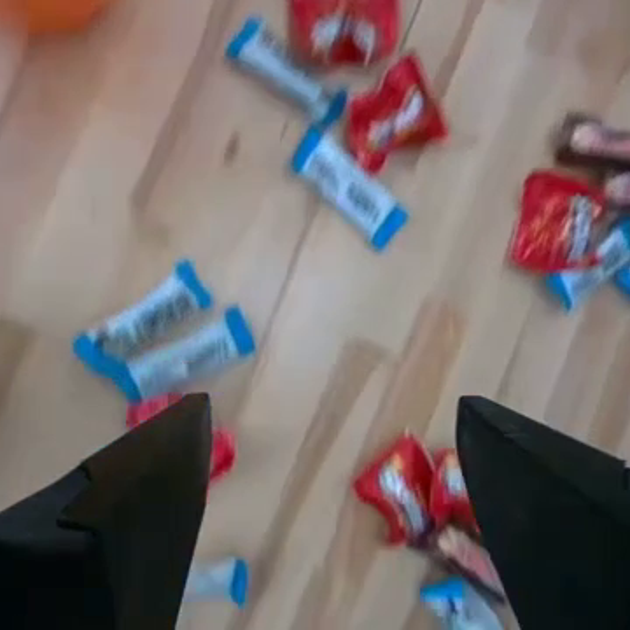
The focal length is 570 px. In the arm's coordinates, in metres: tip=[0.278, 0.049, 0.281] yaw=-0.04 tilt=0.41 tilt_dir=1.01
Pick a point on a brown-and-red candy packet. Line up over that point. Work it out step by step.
Brown-and-red candy packet: at (394, 121)
Where the gripper would land: (215, 353)
Gap right in the image ≈ 0.126 m
Gap up in the image ≈ 0.160 m
Image right, in the arm's axes = (cos(yaw), sin(yaw)) = (cos(-0.04), sin(-0.04)) = (0.999, -0.040)
Image up, in the arm's axes = (-sin(yaw), cos(yaw)) = (0.040, 0.999)
Move = gap right × image right + gap up × image up = 0.126 × (0.999, -0.040) + 0.160 × (0.040, 0.999) = (0.132, 0.155) m
Target = tip + move = (0.278, 0.049) + (0.132, 0.155) = (0.410, 0.204) m
Length of the move = √(0.132² + 0.155²) = 0.204 m
Already lined up (within 0.02 m)? 0.204 ≥ 0.02, so no
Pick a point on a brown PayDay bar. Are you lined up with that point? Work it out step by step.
Brown PayDay bar: at (604, 147)
Where the gripper would land: (215, 353)
Gap right in the image ≈ 0.297 m
Gap up in the image ≈ 0.153 m
Image right, in the arm's axes = (cos(yaw), sin(yaw)) = (cos(-0.04), sin(-0.04)) = (0.999, -0.040)
Image up, in the arm's axes = (-sin(yaw), cos(yaw)) = (0.040, 0.999)
Move = gap right × image right + gap up × image up = 0.297 × (0.999, -0.040) + 0.153 × (0.040, 0.999) = (0.303, 0.141) m
Target = tip + move = (0.278, 0.049) + (0.303, 0.141) = (0.581, 0.190) m
Length of the move = √(0.303² + 0.141²) = 0.334 m
Lined up (within 0.02 m)? 0.334 ≥ 0.02, so no
